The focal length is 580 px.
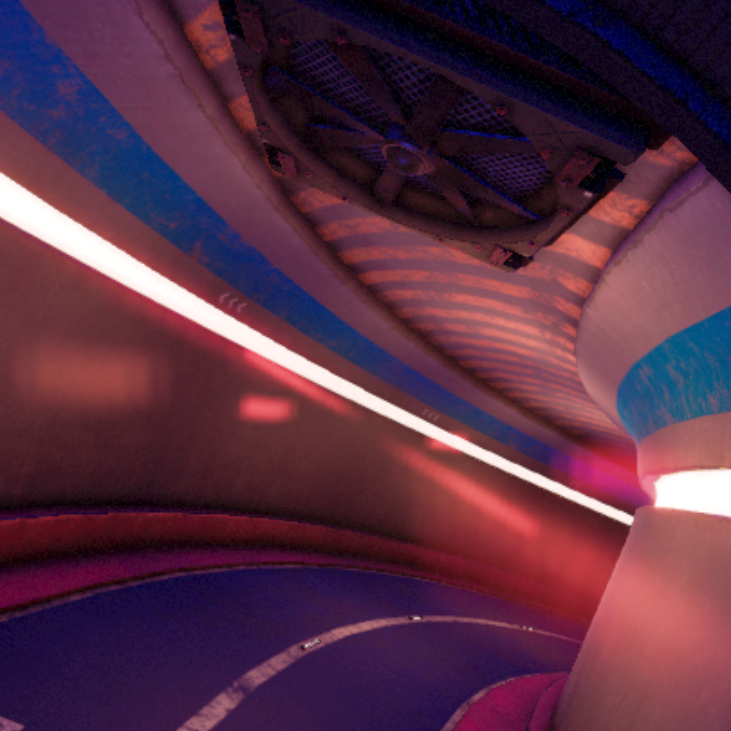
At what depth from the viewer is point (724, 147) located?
5896 millimetres

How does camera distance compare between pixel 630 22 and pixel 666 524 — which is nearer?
pixel 630 22

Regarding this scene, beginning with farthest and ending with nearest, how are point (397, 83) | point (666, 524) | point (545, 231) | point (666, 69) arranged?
point (666, 524) → point (545, 231) → point (397, 83) → point (666, 69)

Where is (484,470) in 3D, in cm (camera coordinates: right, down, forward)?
(781, 699, 3720)

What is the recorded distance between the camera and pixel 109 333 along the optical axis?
620 inches

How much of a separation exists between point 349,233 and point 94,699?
520 inches

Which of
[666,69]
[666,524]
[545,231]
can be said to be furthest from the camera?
[666,524]

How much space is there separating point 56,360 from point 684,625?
47.5ft

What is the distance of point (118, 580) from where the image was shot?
15.8 metres

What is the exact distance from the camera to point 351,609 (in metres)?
21.8

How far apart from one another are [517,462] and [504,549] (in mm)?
6338

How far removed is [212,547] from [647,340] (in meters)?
17.5

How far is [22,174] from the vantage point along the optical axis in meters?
11.4

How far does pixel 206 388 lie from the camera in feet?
67.1

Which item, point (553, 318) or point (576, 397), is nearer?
point (553, 318)

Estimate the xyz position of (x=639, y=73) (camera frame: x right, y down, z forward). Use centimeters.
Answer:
(268, -281, 597)

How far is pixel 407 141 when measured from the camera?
9.19 metres

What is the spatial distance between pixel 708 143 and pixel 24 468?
15453mm

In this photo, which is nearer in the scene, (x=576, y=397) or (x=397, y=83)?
(x=397, y=83)

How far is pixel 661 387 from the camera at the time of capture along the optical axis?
12039 mm

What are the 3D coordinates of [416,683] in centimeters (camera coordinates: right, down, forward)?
(160, 1005, 1720)

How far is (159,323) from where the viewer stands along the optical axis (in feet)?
57.1

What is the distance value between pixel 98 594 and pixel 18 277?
8.18 metres
